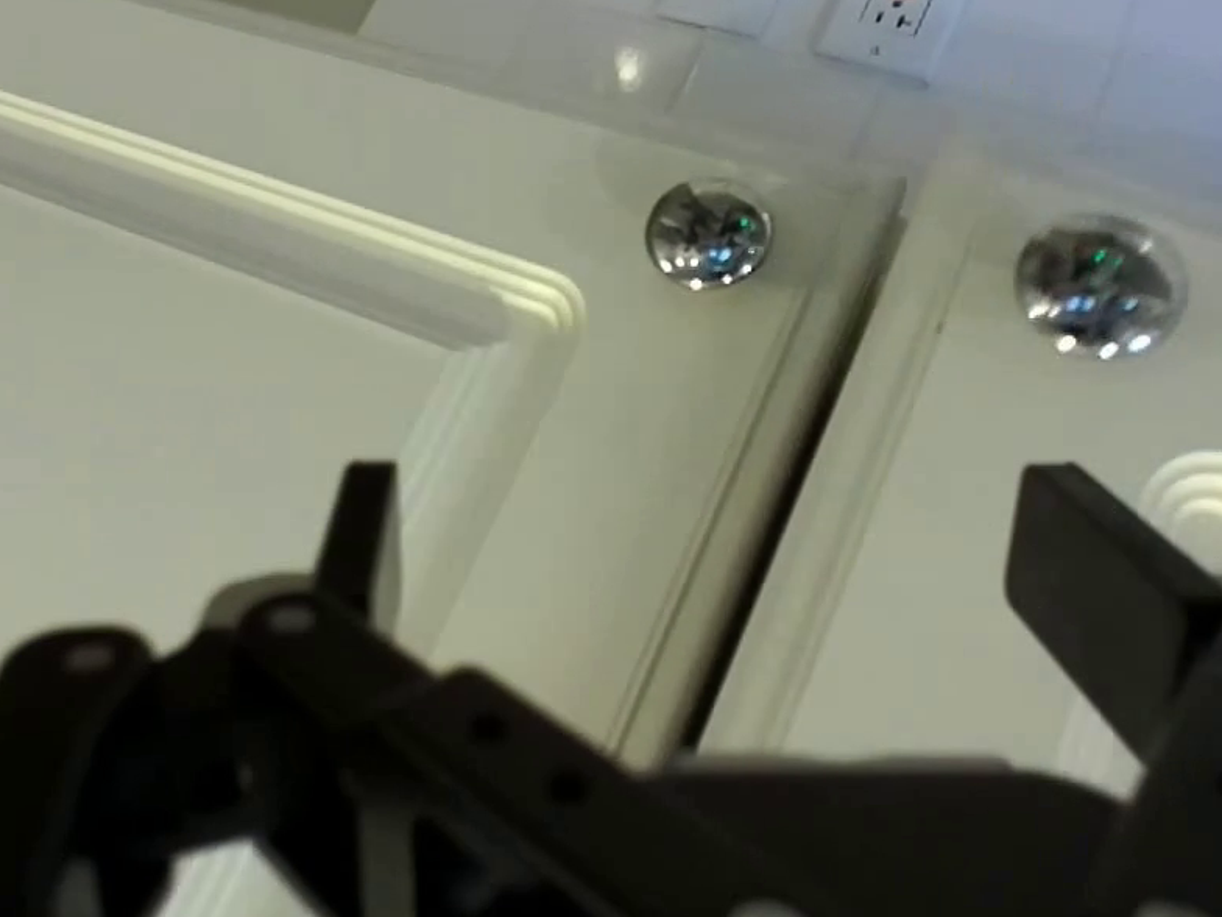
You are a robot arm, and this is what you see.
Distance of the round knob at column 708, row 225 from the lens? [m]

around 0.284 meters

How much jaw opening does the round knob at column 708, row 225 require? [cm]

around 3.1 centimeters

